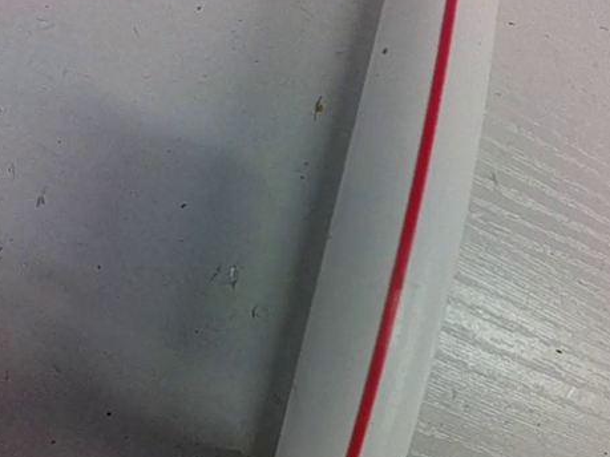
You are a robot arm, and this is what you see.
Find the distance between the point at (378, 421) and the camera. Answer: 0.083 m, roughly.
Depth to the point at (27, 69), please. Answer: Close to 0.106 m.
Need depth of the point at (514, 183) from the camera. Answer: Looks like 0.097 m.
